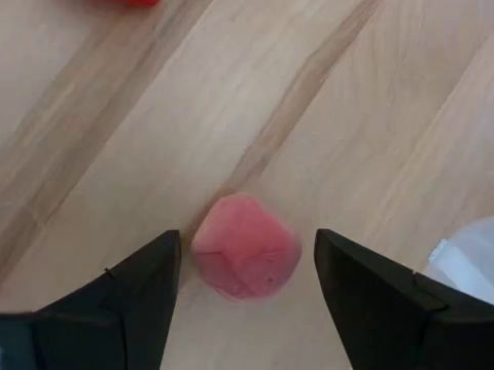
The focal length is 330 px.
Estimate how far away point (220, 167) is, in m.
0.111
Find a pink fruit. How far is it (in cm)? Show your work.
Position in the image: (246, 248)
Endpoints: (204, 217), (281, 286)
Apparent size = sqrt((281 - 204)**2 + (286 - 217)**2) = 103 px
Real size ~ 3.7 cm
Depth = focal length * real size / apparent size = 330 * 3.7 / 103 = 11.9 cm
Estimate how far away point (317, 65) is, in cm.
11.6
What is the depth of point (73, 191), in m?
0.101
